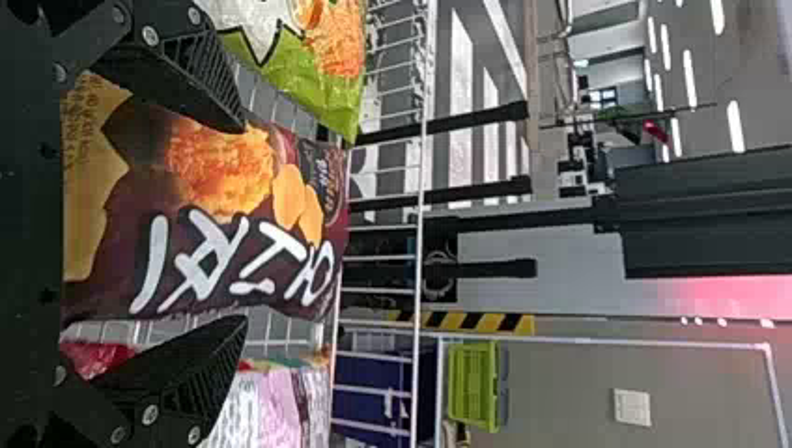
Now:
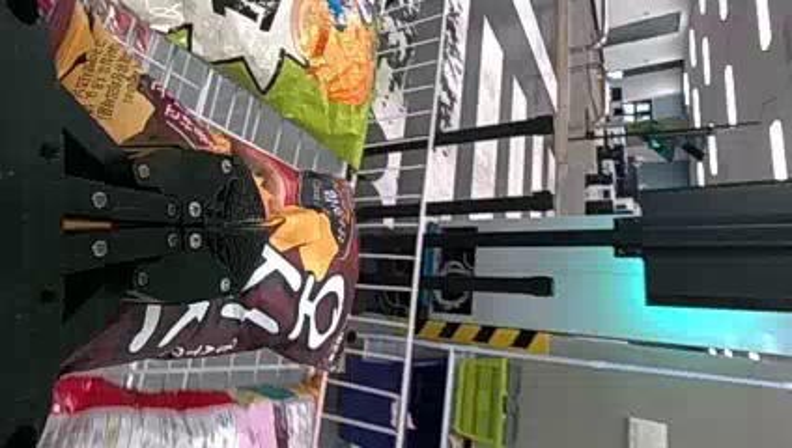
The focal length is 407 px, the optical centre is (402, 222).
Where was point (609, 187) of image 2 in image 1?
[581, 173]
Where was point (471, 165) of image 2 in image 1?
[447, 156]
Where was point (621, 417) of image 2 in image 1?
[605, 388]
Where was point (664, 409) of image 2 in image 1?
[645, 379]
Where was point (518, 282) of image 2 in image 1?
[501, 266]
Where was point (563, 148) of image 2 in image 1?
[535, 136]
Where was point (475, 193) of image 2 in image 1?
[452, 183]
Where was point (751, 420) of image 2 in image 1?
[724, 382]
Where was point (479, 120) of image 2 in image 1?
[452, 111]
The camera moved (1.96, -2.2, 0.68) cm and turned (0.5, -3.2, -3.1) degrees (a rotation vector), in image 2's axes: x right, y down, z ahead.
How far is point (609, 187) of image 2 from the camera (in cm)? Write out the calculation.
Same point in image 1: (581, 173)
Lens distortion: small
Without the rotation = (581, 173) rotated by (-0.5, 3.2, 3.1) degrees = (611, 186)
Disparity in x = 611 − 609 = 2 px, too small to triangulate
Depth ≈ 871.5 cm
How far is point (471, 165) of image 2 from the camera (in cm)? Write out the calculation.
Same point in image 1: (447, 156)
Lens distortion: small
Without the rotation = (447, 156) rotated by (-0.5, 3.2, 3.1) degrees = (474, 162)
Disparity in x = 474 − 471 = 3 px, too small to triangulate
Depth ≈ 325.2 cm
